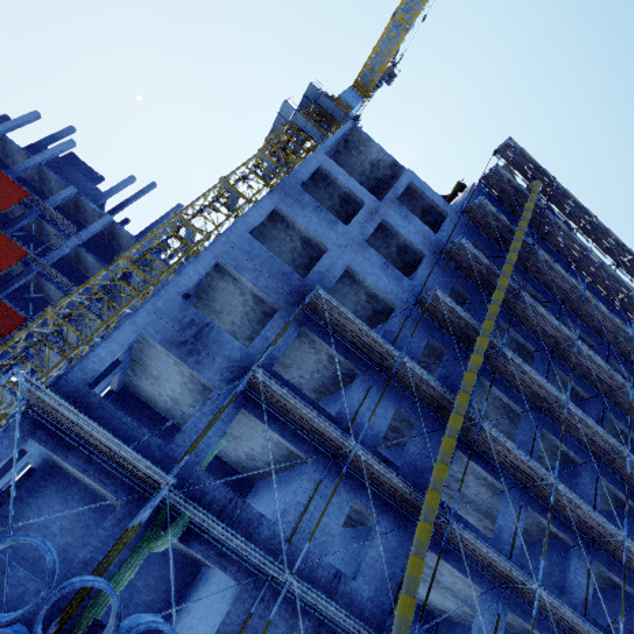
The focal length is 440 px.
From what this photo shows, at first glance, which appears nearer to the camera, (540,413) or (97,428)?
(97,428)

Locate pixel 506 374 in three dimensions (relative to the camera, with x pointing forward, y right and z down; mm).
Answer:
(19740, 8838, 2647)

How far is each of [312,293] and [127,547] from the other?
9.06 metres

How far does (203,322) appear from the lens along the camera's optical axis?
15226mm

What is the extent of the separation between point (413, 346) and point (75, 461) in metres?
12.8

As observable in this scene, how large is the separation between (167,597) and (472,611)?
13.0 metres

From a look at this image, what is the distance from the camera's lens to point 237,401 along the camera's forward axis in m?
14.6

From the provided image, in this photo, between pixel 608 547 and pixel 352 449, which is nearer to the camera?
pixel 352 449

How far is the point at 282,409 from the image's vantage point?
1453 cm

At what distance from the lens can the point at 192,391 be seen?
17.1 m

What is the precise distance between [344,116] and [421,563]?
37.8 m

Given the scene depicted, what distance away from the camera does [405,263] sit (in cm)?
2339

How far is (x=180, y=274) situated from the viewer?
614 inches

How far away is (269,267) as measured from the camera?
1730 cm

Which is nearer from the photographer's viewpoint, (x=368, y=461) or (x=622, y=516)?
(x=368, y=461)

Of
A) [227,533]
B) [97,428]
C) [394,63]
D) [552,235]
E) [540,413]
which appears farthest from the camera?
[394,63]

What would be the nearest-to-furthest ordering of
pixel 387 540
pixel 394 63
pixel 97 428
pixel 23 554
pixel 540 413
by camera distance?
pixel 97 428 < pixel 387 540 < pixel 23 554 < pixel 540 413 < pixel 394 63

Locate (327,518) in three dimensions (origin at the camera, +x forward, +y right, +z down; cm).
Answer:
(1419, 40, 648)

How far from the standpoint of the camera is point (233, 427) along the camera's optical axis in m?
17.6

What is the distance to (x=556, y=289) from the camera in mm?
24442

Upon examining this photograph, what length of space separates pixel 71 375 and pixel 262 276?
23.4ft

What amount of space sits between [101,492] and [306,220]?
13.6 meters

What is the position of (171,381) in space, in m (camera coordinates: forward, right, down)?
(17.44, -5.60, 2.47)
